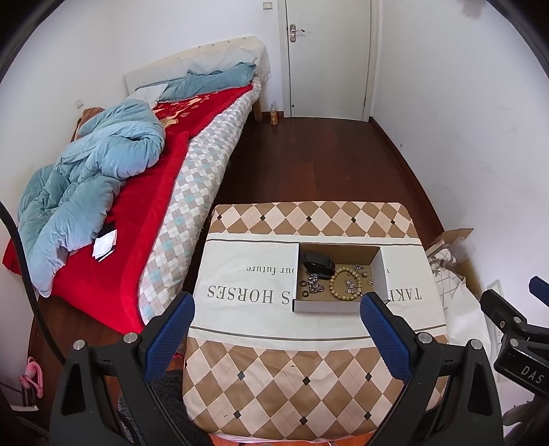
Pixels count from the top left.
**what depth is pixel (160, 327) at
Report lengths in inches.**
3.0

**What's the spatial distance between pixel (447, 283) and pixel (395, 288), in inches?**
18.9

**For this photo, is pixel (395, 288) or pixel (440, 148) closer to the camera?**
pixel (395, 288)

**Depth check: which is nearer the camera, pixel (197, 222) or pixel (443, 184)?**
pixel (197, 222)

**If you stretched a string from pixel (197, 222) straight to pixel (96, 255), how long would it be, in inches?**
12.9

**Which is the more faraway one, pixel (447, 283) or pixel (96, 255)?**
pixel (447, 283)

